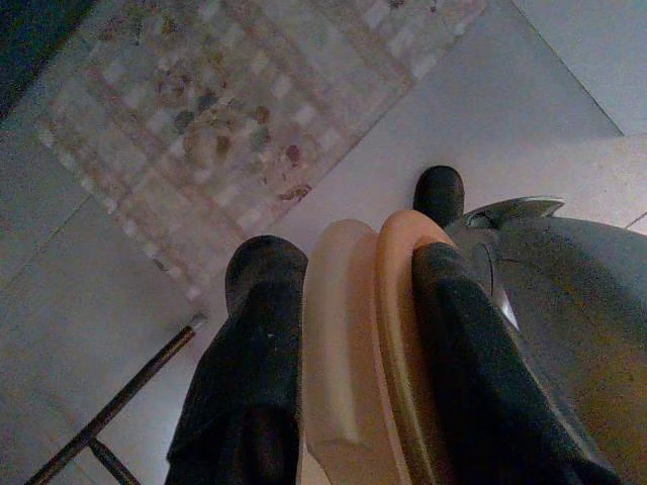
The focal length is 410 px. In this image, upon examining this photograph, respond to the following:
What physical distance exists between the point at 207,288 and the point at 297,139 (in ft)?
0.956

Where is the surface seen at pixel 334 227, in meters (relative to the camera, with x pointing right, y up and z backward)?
(0.002, 0.003, -0.097)

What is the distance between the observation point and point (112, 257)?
28.00 inches

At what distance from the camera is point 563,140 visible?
0.568m

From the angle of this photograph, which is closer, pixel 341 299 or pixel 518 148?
pixel 341 299

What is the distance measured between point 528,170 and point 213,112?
479mm

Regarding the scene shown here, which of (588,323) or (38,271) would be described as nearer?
(588,323)

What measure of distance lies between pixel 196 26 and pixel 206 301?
438 mm

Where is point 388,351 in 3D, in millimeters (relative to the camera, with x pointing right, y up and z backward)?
(10, -18, -66)

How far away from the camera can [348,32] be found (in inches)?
23.18

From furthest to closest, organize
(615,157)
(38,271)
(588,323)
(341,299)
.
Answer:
(38,271)
(615,157)
(588,323)
(341,299)

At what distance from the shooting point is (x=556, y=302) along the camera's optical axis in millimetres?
195

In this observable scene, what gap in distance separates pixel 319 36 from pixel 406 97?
0.156 meters

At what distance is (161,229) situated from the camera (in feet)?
2.253

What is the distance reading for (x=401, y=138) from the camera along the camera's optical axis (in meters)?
0.604

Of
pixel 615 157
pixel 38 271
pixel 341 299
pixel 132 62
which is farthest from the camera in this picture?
pixel 38 271

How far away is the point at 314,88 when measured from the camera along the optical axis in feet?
1.998

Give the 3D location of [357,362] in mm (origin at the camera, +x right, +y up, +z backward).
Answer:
(5, -20, -67)

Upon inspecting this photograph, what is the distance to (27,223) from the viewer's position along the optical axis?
728 millimetres

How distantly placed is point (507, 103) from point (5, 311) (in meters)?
0.947

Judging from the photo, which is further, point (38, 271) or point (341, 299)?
point (38, 271)

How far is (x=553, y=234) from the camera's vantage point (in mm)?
199

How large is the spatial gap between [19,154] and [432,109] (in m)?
0.699
